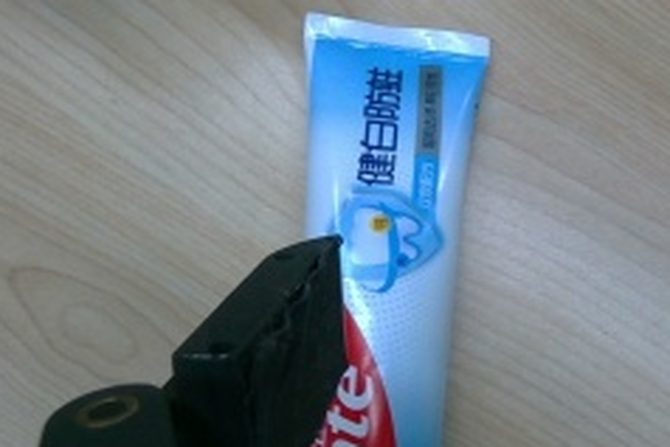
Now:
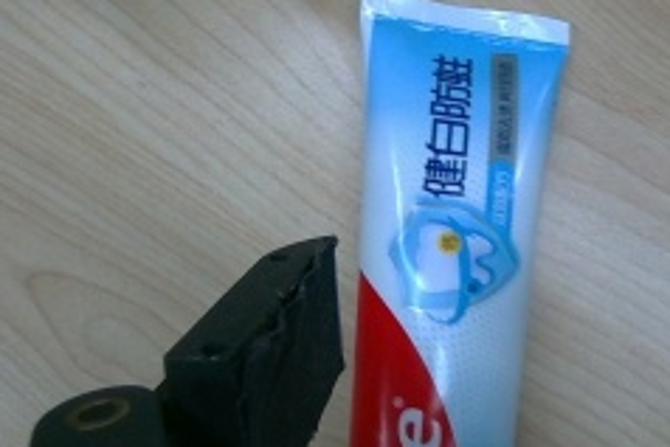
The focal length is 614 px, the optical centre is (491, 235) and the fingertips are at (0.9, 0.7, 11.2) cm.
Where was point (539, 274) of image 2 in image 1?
[466, 255]
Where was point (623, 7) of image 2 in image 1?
[537, 24]
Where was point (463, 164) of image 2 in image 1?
[392, 158]
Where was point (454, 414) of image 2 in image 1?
[386, 371]
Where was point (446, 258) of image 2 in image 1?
[377, 236]
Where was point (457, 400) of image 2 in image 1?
[388, 358]
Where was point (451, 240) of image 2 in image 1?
[382, 221]
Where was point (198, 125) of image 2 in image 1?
[163, 134]
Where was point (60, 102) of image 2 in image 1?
[40, 118]
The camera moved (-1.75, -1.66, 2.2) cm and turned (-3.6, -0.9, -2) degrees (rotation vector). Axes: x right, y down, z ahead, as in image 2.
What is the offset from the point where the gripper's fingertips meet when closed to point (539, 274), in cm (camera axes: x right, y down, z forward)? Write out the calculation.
Same point in image 1: (466, 255)
Lens distortion: small
With the camera's turn undone = (466, 255) rotated by (3.6, 0.9, 2) degrees = (476, 216)
Disparity in x = 476 − 539 = -63 px
Pixels from centre = 476 − 491 = -15 px
Depth = (focal length × move right − pixels from centre × move ahead) / disparity = (614 × (-1.75) − (-15) × 2.2) / (-63) = (-1074.5 − (-33)) / (-63) = -1041.5 / (-63) = 16.5 cm
Right of the camera = (x − centre x) × depth / focal length = (539 − 491) × 16.5 / 614 = 1.3 cm
Down from the camera = (y − centre y) × depth / focal length = (274 − 235) × 16.5 / 614 = 1.0 cm
Offset = (right, down, depth) − fingertips = (1.3, 1.0, 16.5) − (0.9, 0.7, 11.2) = (0.4, 0.3, 5.3) cm
Would the fingertips close on that exact spot? no
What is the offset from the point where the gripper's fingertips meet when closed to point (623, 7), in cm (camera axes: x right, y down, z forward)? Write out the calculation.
Same point in image 1: (537, 24)
Lens distortion: small
With the camera's turn undone = (537, 24) rotated by (3.6, 0.9, 2) degrees = (556, -19)
Disparity in x = 556 − 623 = -67 px
Pixels from centre = 556 − 491 = 65 px
Depth = (focal length × move right − pixels from centre × move ahead) / disparity = (614 × (-1.75) − 65 × 2.2) / (-67) = (-1074.5 − 143) / (-67) = -1217.5 / (-67) = 18.2 cm
Right of the camera = (x − centre x) × depth / focal length = (623 − 491) × 18.2 / 614 = 3.9 cm
Down from the camera = (y − centre y) × depth / focal length = (7 − 235) × 18.2 / 614 = -6.8 cm
Offset = (right, down, depth) − fingertips = (3.9, -6.8, 18.2) − (0.9, 0.7, 11.2) = (3.0, -7.5, 7.0) cm
Would the fingertips close on that exact spot? no
